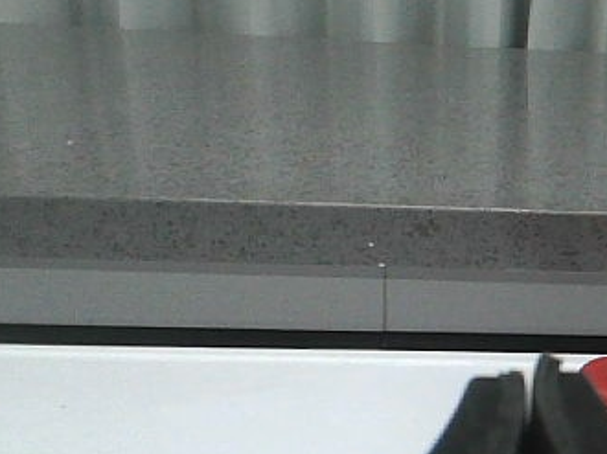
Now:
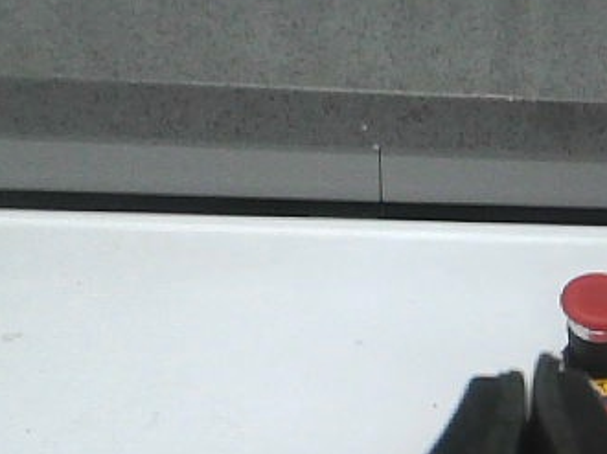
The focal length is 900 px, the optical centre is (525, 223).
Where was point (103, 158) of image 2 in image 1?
[103, 284]
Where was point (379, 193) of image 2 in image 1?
[383, 323]
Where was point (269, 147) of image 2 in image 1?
[273, 269]
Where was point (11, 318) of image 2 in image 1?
out of view
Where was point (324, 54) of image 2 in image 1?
[333, 180]
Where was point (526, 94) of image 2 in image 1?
[534, 209]
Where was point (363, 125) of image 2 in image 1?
[369, 242]
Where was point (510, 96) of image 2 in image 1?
[517, 211]
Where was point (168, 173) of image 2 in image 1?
[167, 300]
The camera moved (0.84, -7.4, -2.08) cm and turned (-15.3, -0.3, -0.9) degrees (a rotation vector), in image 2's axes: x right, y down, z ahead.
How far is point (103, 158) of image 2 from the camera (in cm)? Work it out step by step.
Same point in image 1: (103, 284)
Lens distortion: small
Corrected for the turn = (103, 284) rotated by (15.3, 0.3, 0.9) degrees = (102, 35)
Parallax in y = 35 - 158 = -123 px
Pixels from centre = 35 - 223 = -188 px
Depth = (focal length * move down - pixels from centre * move ahead) / parallax = (900 * (-7.4) - (-188) * (-2.08)) / (-123) = (-6660 - 391.04) / (-123) = -7051.04 / (-123) = 57.3 cm
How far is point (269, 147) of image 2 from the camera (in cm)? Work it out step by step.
Same point in image 1: (273, 269)
Lens distortion: small
Corrected for the turn = (273, 269) rotated by (15.3, 0.3, 0.9) degrees = (274, 22)
Parallax in y = 22 - 147 = -125 px
Pixels from centre = 22 - 223 = -201 px
Depth = (focal length * move down - pixels from centre * move ahead) / parallax = (900 * (-7.4) - (-201) * (-2.08)) / (-125) = (-6660 - 418.08) / (-125) = -7078.08 / (-125) = 56.6 cm
